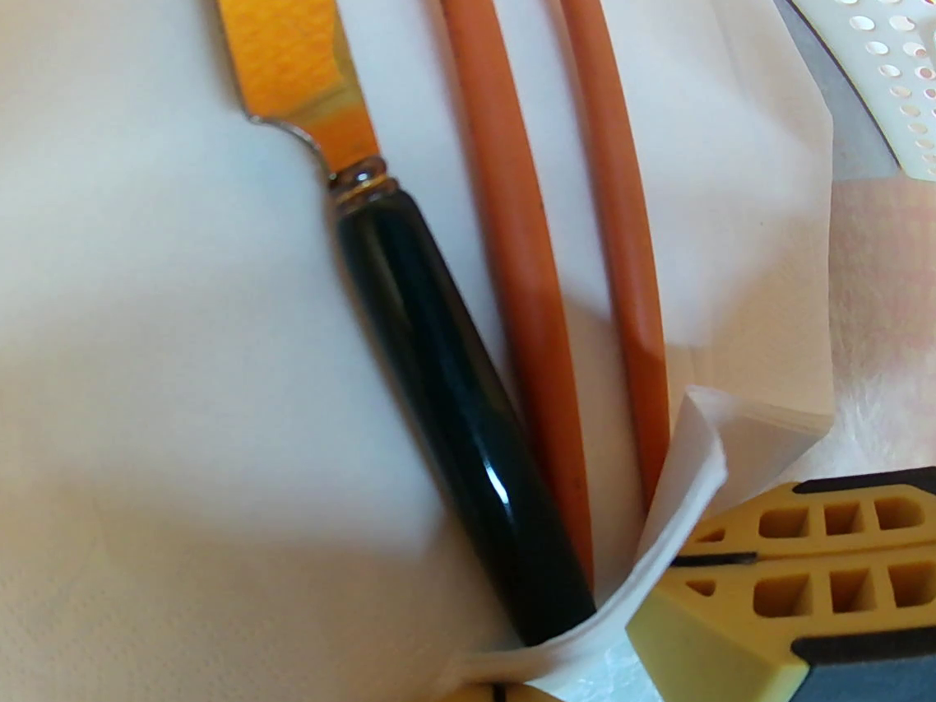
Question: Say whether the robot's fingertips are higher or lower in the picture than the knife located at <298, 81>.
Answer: lower

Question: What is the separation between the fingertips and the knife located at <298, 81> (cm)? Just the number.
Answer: 9.5

